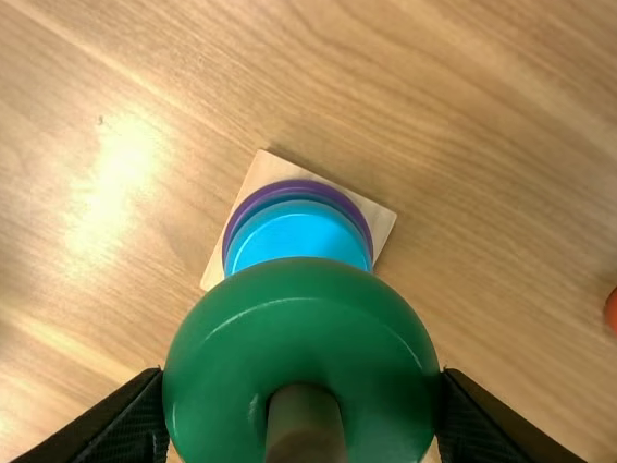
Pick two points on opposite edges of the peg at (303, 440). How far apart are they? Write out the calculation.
Physical span ≈ 1.3 cm
Endpoints: (266, 440), (345, 440)
Apparent span = 345 - 266 = 79 px
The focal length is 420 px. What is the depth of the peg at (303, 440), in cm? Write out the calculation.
Distance from the camera = focal length × physical span / apparent span = 420 × 1.3 / 79 = 6.9 cm
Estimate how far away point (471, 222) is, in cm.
25.0
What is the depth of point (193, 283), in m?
0.255
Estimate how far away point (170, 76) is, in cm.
23.1
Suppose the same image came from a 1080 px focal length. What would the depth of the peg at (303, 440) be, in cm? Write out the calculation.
Distance from the camera = focal length × physical span / apparent span = 1080 × 1.3 / 79 = 17.8 cm
